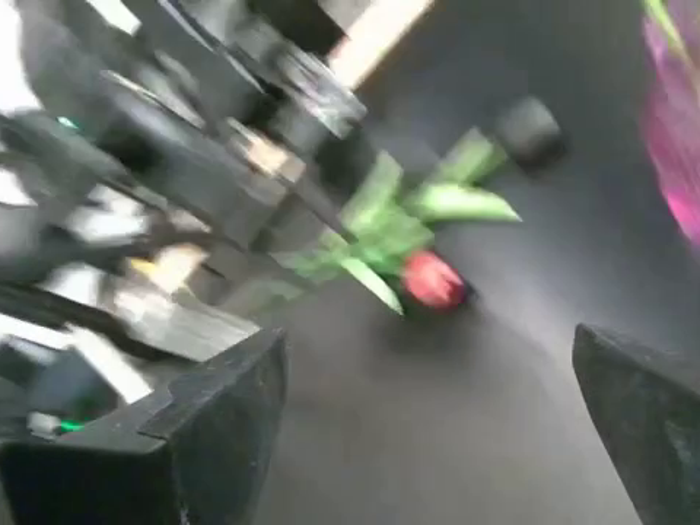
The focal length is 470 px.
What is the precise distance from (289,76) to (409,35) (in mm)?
165

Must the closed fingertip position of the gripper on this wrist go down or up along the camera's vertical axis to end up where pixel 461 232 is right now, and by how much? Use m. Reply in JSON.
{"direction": "up", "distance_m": 0.044}

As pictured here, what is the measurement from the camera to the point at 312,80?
708 mm

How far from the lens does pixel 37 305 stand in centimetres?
59.9

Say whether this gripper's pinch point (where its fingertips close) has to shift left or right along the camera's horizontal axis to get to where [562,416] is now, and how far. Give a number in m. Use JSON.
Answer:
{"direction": "right", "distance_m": 0.105}

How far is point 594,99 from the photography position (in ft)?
1.181

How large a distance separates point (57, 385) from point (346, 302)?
1.718 metres

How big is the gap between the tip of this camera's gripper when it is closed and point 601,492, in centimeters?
20.2

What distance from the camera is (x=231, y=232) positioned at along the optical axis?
37.7cm

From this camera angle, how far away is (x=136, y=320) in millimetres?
462

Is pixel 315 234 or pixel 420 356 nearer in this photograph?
pixel 420 356

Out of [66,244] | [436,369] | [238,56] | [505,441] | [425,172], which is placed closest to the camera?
[505,441]

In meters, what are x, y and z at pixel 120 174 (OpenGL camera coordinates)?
(-0.150, 0.058, -0.325)

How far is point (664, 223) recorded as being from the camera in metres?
0.278

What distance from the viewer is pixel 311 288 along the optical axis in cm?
51.2

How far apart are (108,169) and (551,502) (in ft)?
1.091

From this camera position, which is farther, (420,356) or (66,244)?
(66,244)

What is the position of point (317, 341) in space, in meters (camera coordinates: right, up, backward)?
(-0.031, -0.077, -0.465)

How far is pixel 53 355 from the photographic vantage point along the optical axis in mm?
2018

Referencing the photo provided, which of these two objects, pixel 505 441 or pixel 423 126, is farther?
pixel 423 126

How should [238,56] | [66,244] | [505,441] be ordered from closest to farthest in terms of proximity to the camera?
[505,441]
[238,56]
[66,244]

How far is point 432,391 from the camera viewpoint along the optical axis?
345 millimetres

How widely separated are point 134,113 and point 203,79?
18.5 cm

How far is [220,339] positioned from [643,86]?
0.433 metres

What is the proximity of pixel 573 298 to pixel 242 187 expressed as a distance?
251 millimetres

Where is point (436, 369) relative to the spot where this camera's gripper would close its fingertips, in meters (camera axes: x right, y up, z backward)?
(0.044, -0.062, -0.243)

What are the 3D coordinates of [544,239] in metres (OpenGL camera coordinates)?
(0.143, 0.017, -0.335)
